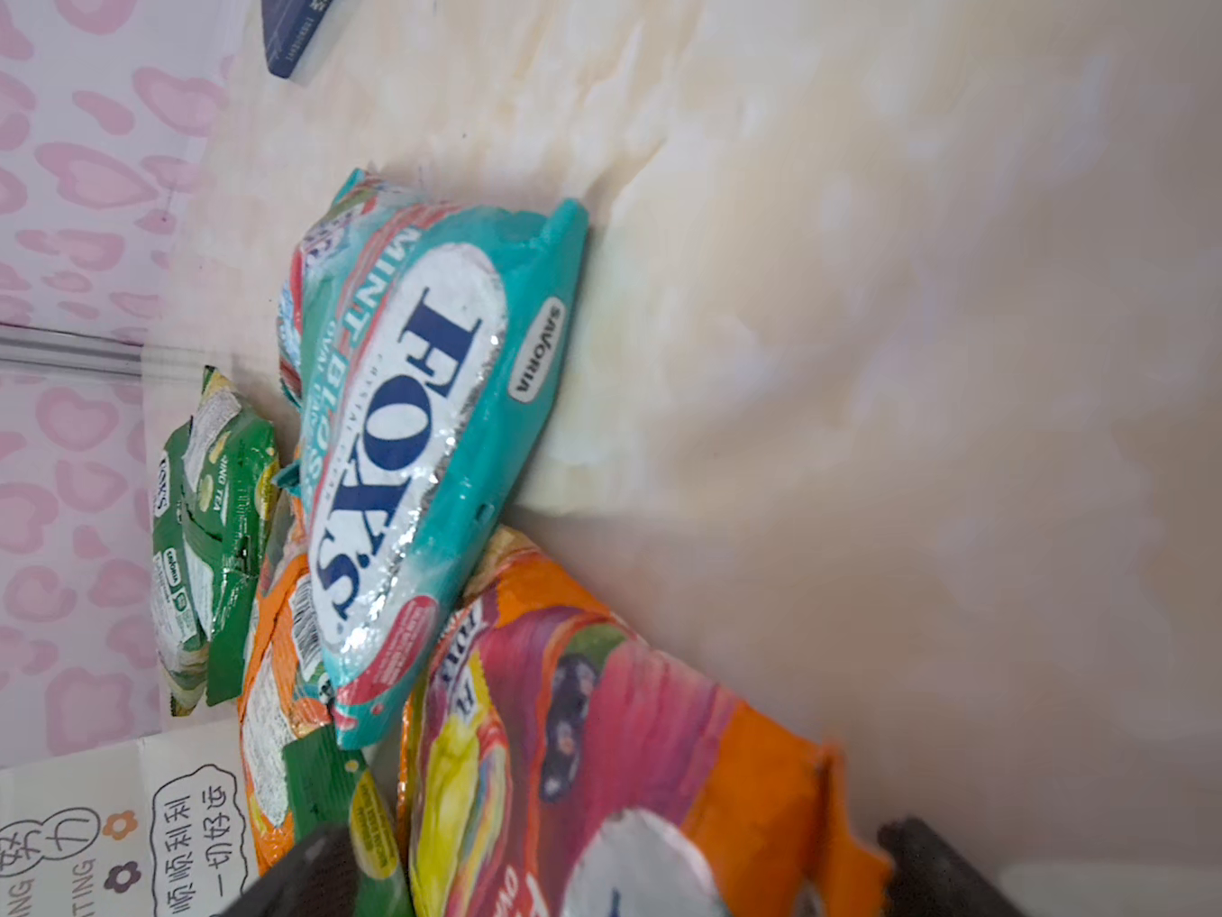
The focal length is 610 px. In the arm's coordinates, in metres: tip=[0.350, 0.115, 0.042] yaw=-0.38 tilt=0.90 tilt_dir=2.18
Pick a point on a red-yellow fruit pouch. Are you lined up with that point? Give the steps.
Red-yellow fruit pouch: pixel (598, 765)
Spot straight below the gripper: (607, 858)
Error right in the image ≈ -0.004 m
Error up in the image ≈ 0.011 m
Image right, in the arm's axes = (cos(yaw), sin(yaw)) = (cos(-0.38), sin(-0.38)) = (0.929, -0.371)
Image up, in the arm's axes = (-sin(yaw), cos(yaw)) = (0.371, 0.929)
Move = error right × image right + error up × image up = -0.004 × (0.929, -0.371) + 0.011 × (0.371, 0.929) = (0.000, 0.012) m
Goal = tip + move = (0.350, 0.115) + (0.000, 0.012) = (0.350, 0.127) m
Distance to move = √(0.000² + 0.012²) = 0.012 m
Lined up (within 0.02 m)? 0.012 < 0.02, so yes
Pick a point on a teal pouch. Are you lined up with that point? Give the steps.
Teal pouch: pixel (411, 418)
Spot straight below the gripper: (607, 858)
Error right in the image ≈ -0.067 m
Error up in the image ≈ 0.070 m
Image right, in the arm's axes = (cos(yaw), sin(yaw)) = (cos(-0.38), sin(-0.38)) = (0.929, -0.371)
Image up, in the arm's axes = (-sin(yaw), cos(yaw)) = (0.371, 0.929)
Move = error right × image right + error up × image up = -0.067 × (0.929, -0.371) + 0.070 × (0.371, 0.929) = (-0.036, 0.090) m
Goal = tip + move = (0.350, 0.115) + (-0.036, 0.090) = (0.314, 0.205) m
Distance to move = √((-0.036)² + 0.090²) = 0.097 m
Lined up (within 0.02 m)? 0.097 ≥ 0.02, so no
